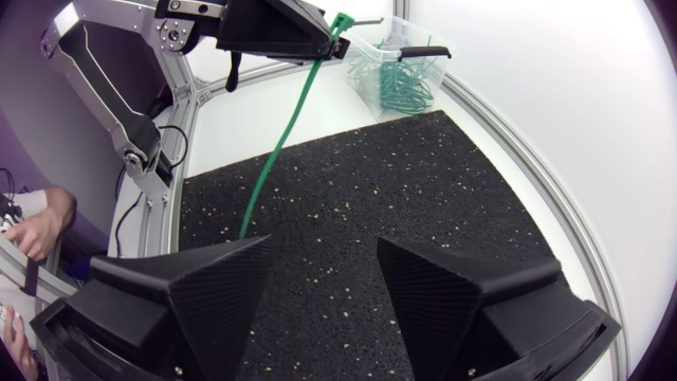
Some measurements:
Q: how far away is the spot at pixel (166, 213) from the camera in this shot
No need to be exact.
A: ~354 mm
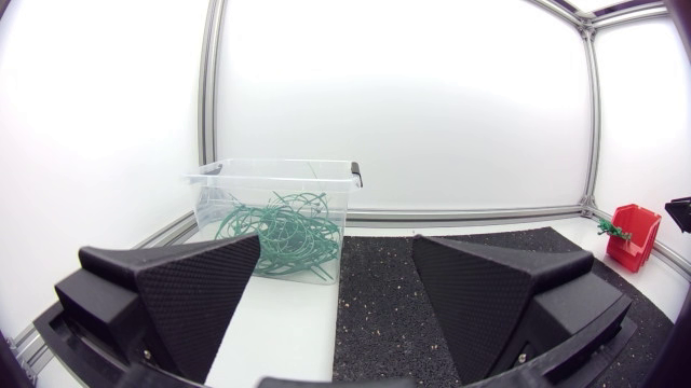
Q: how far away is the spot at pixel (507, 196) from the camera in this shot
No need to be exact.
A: ~617 mm
